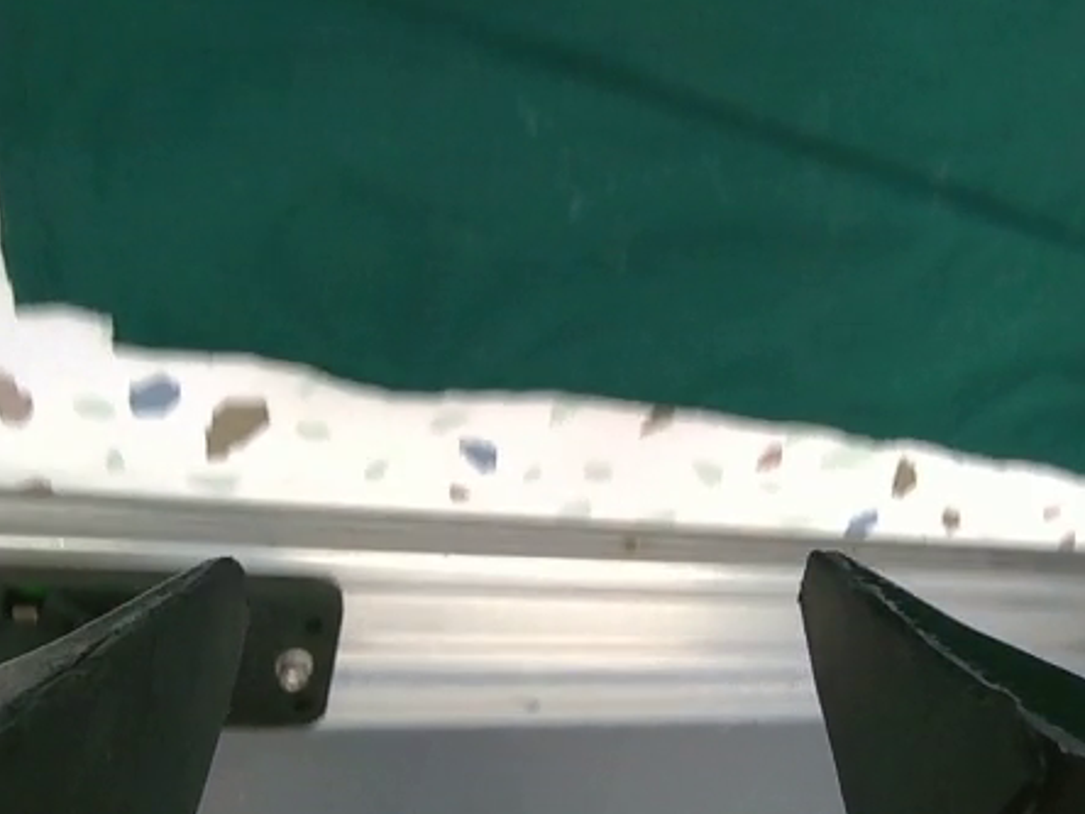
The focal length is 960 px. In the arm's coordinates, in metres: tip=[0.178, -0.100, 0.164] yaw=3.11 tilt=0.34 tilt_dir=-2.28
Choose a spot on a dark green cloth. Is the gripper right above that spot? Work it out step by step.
Dark green cloth: at (885, 125)
Spot straight below the gripper: (430, 208)
Gap right in the picture: about 0.140 m
Gap up in the picture: about 0.016 m
Picture right, in the arm's axes = (cos(yaw), sin(yaw)) = (cos(3.11), sin(3.11)) = (-1.000, 0.032)
Picture up, in the arm's axes = (-sin(yaw), cos(yaw)) = (-0.032, -1.000)
Move = gap right * picture right + gap up * picture up = 0.140 * (-1.000, 0.032) + 0.016 * (-0.032, -1.000) = (-0.141, -0.012) m
New position = tip + move = (0.178, -0.100) + (-0.141, -0.012) = (0.037, -0.112) m
Distance to move = sqrt((-0.141)^2 + (-0.012)^2) = 0.142 m
Lined up (within 0.02 m)? 0.142 >= 0.02, so no
